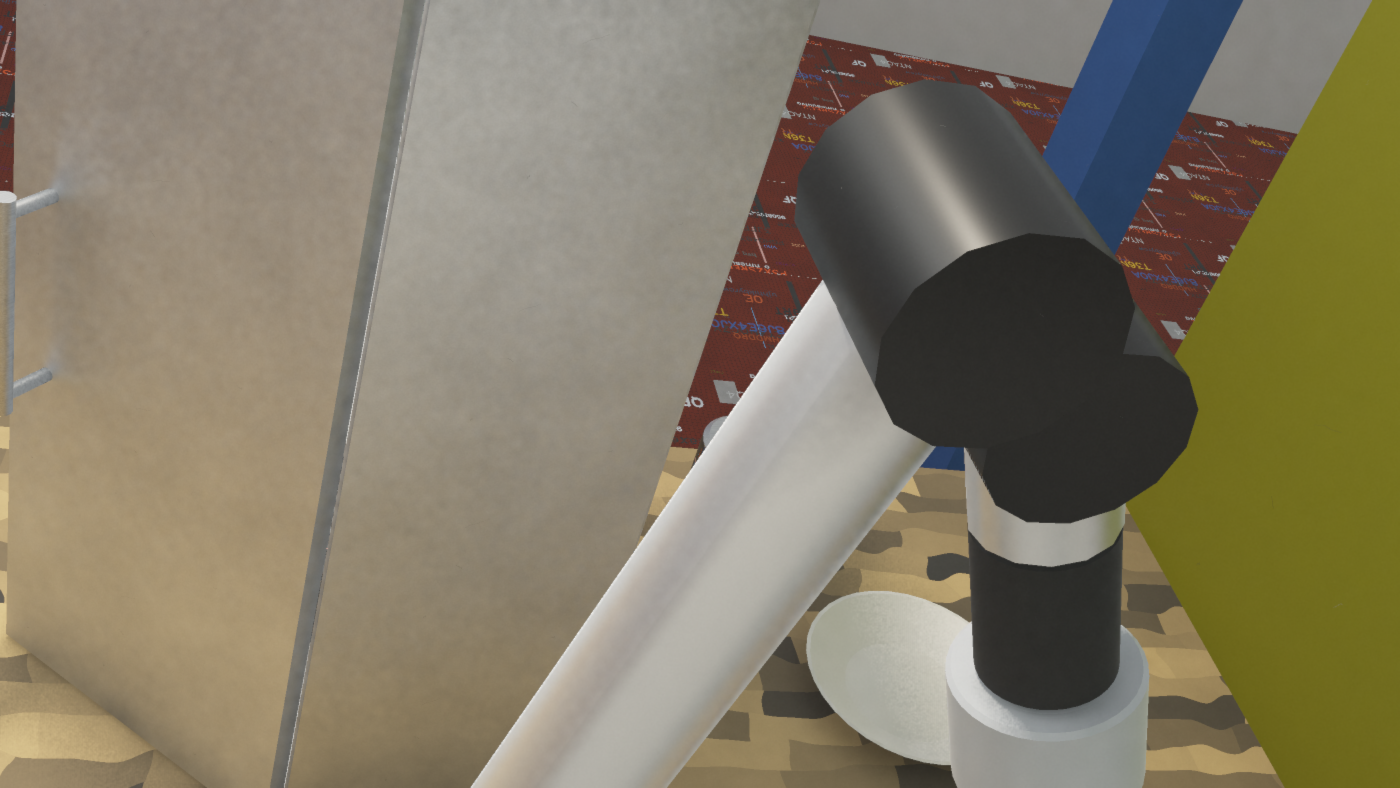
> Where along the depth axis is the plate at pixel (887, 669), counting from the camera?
approx. 1225 millimeters
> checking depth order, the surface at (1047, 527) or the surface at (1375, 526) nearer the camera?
the surface at (1047, 527)
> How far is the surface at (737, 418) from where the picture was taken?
approx. 519 millimeters
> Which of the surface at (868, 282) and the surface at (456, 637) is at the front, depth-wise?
the surface at (868, 282)
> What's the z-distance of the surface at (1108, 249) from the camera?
approx. 454 millimeters
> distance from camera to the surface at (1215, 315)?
approx. 1383 millimeters
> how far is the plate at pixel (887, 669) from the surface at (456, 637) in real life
approx. 428 millimeters
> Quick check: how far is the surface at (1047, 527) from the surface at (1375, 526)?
approx. 698 millimeters
